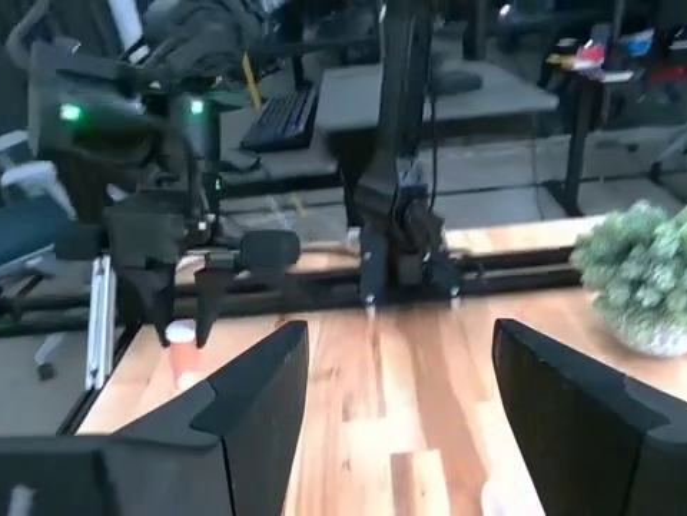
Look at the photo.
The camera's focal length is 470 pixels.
hey which is further back, point [475, 171] or point [553, 347]
Point [475, 171].
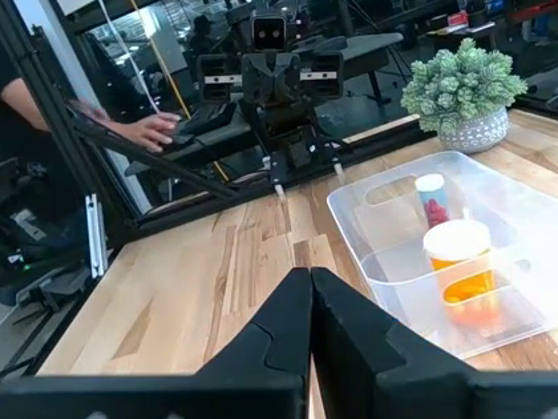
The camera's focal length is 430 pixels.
hey which is further back, point [12, 44] or point [193, 278]
Point [12, 44].
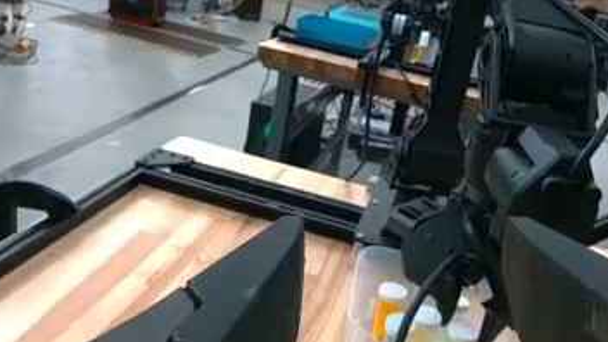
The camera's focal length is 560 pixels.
hey which is further back, point [92, 247] or point [280, 63]
Point [280, 63].
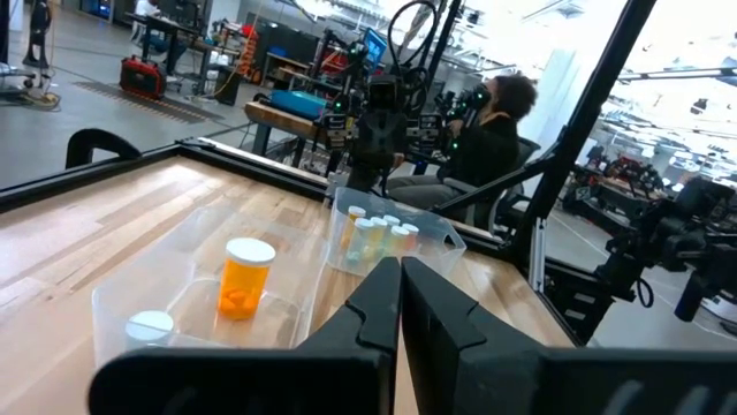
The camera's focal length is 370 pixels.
hey which is further back, point [233, 90] or point [586, 279]
Point [233, 90].
